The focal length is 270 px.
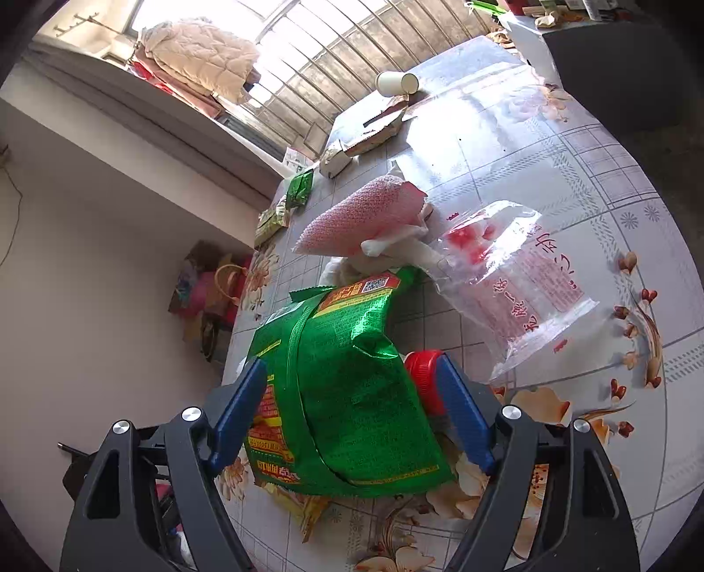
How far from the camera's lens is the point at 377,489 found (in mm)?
134

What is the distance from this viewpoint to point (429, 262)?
0.627ft

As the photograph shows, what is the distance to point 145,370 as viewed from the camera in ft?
3.79

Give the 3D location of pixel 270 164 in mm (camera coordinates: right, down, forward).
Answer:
(-355, -564, 1080)

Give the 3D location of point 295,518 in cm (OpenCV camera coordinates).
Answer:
(-5.3, 22.0, 19.0)

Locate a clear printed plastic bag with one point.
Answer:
(519, 281)

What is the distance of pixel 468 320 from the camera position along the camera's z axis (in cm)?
17.4

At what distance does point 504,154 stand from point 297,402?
26.6 cm

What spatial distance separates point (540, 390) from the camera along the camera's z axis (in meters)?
0.12

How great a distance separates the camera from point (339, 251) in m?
0.21

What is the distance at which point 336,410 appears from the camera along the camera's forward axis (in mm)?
134

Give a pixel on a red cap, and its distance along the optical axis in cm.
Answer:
[424, 374], 13.6 cm

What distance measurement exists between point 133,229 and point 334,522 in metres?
1.58

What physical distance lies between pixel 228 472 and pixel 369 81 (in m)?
2.21

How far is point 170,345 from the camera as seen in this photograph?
4.267ft

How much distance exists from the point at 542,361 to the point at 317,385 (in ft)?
0.43

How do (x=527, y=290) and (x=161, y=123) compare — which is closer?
(x=527, y=290)

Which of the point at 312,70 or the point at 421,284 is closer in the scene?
the point at 421,284

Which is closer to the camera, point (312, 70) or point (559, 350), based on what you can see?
point (559, 350)
